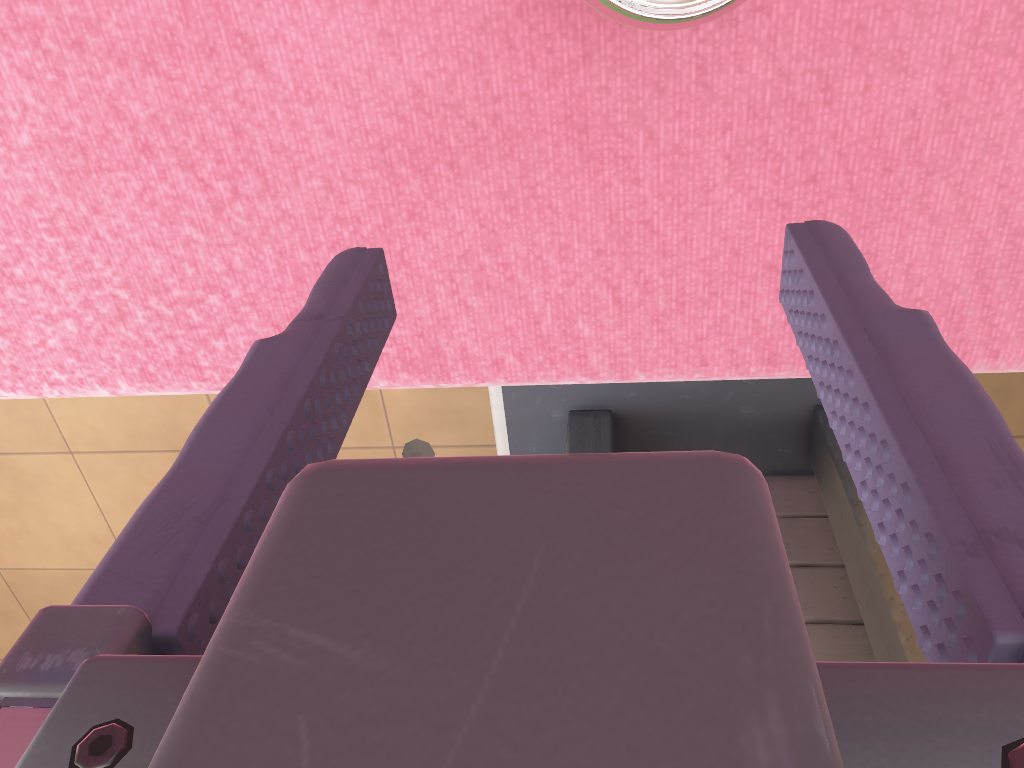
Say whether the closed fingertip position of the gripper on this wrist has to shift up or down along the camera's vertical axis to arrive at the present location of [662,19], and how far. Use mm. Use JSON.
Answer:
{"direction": "up", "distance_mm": 54}

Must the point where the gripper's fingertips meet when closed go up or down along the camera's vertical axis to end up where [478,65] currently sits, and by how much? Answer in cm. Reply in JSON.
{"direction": "up", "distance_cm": 9.3}

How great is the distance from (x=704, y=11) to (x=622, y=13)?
0.74 inches

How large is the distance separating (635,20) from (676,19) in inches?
0.52

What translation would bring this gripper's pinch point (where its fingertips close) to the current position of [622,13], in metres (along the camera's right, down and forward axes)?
(0.010, -0.059, 0.010)

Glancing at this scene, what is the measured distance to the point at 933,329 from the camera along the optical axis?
11.8 centimetres

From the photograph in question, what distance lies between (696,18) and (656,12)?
1.2 cm

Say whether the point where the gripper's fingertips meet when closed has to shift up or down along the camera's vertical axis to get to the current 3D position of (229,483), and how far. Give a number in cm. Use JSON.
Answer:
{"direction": "down", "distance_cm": 3.6}

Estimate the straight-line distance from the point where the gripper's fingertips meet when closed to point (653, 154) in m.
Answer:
0.157

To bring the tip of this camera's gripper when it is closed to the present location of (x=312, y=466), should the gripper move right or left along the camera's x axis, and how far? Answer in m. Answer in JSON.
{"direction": "left", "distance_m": 0.028}

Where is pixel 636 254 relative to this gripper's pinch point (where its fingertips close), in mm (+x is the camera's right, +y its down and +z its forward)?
(37, -30, 161)

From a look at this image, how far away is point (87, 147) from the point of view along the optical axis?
12.78 inches

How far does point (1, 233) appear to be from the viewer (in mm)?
351

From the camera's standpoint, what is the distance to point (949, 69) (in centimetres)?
27.8

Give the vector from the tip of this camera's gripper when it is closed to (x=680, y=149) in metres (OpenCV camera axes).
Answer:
(0.050, -0.066, 0.136)

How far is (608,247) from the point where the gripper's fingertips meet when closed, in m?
0.166

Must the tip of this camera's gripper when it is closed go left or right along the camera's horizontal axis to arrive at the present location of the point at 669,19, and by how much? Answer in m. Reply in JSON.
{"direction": "right", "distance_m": 0.019}

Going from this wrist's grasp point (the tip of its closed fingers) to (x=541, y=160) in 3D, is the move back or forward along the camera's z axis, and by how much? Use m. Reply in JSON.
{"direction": "forward", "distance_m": 0.143}

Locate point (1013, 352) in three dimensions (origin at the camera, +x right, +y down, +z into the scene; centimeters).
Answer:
(21.2, -1.3, 33.6)

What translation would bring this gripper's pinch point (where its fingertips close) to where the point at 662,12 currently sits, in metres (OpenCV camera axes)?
(0.018, -0.055, 0.002)
